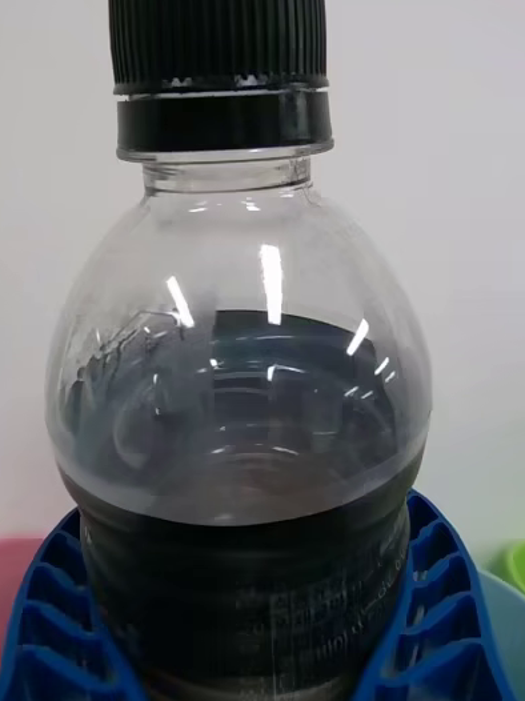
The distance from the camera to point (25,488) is 0.351 metres.
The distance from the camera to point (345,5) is 0.324 metres.
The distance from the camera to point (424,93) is 0.346 metres.
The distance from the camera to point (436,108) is 0.350 metres.
